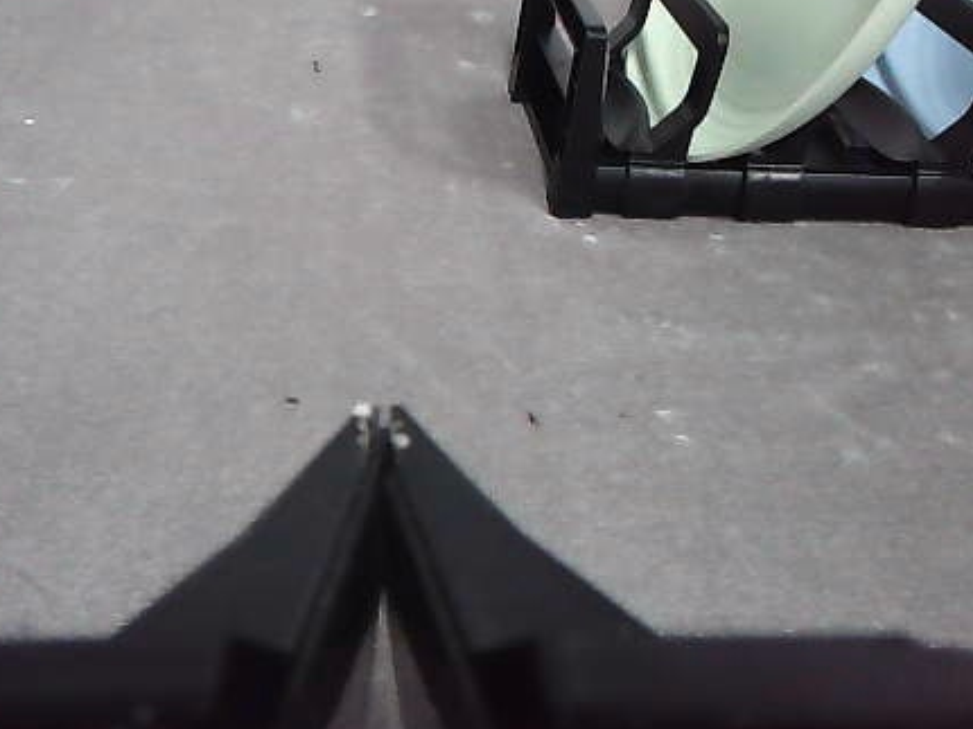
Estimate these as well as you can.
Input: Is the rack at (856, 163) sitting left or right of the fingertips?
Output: Right.
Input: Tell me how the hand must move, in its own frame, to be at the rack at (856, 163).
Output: 20.2 centimeters right; 5.3 centimeters down; 30.4 centimeters forward.
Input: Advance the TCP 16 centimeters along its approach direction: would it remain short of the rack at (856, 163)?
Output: Yes.
